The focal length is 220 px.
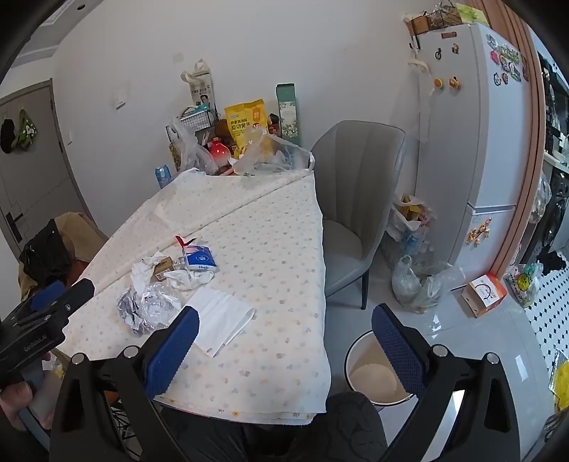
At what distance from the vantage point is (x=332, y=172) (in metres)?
0.908

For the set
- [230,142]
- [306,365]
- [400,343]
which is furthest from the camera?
[230,142]

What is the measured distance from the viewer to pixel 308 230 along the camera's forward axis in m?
0.456

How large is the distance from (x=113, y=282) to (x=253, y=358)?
15.97 inches

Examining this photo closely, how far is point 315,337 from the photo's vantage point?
0.268 metres

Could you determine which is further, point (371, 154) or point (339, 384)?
point (339, 384)

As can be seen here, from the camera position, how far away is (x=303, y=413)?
0.187 metres

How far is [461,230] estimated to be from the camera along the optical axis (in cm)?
79.6

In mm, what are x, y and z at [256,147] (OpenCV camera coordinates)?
(-78, -265, 559)

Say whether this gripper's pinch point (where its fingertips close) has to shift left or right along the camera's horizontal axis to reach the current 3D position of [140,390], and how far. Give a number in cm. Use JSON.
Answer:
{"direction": "left", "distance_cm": 4.6}

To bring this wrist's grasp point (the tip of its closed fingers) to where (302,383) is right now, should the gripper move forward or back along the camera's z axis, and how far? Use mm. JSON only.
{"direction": "forward", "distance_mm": 86}

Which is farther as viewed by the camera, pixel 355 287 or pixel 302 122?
pixel 355 287

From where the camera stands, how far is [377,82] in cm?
85.7

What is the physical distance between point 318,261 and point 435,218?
1040mm

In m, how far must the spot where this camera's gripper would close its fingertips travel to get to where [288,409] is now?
0.159

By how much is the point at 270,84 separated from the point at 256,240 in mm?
939

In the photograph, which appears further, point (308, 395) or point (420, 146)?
point (420, 146)

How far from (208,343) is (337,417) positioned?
0.875 feet

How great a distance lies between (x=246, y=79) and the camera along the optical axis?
35.19 inches

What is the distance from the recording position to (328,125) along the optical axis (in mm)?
1036

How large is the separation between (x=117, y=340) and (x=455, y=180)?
1315mm

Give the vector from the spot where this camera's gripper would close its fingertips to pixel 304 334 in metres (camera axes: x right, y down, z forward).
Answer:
(0.025, 0.083, 0.142)

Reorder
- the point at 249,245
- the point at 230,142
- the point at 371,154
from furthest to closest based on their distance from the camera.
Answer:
the point at 230,142 → the point at 371,154 → the point at 249,245

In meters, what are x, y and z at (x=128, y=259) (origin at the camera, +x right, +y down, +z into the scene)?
(-0.408, 0.042, 0.464)

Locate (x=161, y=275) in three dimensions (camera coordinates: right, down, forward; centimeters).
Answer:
(-24.3, 6.3, 38.0)

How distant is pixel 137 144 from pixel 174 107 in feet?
1.238

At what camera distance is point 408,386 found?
0.063m
